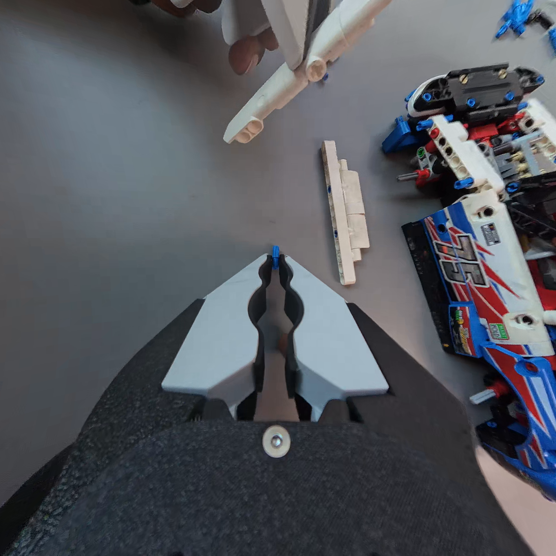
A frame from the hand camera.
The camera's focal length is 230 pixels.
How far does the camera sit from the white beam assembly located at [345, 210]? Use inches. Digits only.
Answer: 6.3
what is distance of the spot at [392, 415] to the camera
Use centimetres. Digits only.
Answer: 5.8
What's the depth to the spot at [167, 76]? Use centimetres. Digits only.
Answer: 15.8
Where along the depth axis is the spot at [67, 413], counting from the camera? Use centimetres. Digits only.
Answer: 12.7
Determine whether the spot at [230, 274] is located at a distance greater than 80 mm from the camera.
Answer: Yes.
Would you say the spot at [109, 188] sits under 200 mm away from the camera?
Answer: Yes.
